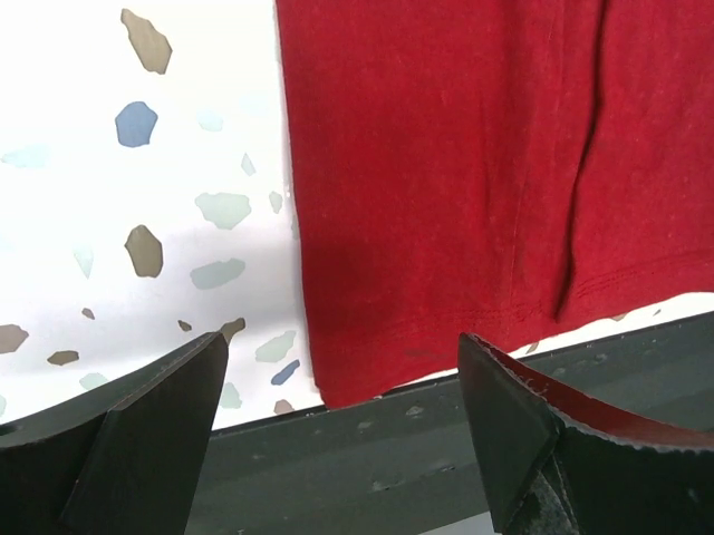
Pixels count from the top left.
Checking: how far is the dark metal strip located at <391, 446> from my camera right now? Write 'unknown' for anything that's not in the picture. -> roughly 230 millimetres
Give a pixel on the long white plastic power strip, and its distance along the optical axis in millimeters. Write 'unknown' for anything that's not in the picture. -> unknown
Kindly provide the distance between the point at <363, 483> and the point at <307, 476>. -> roughly 32 millimetres
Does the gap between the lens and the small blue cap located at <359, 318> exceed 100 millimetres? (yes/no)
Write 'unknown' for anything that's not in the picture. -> unknown
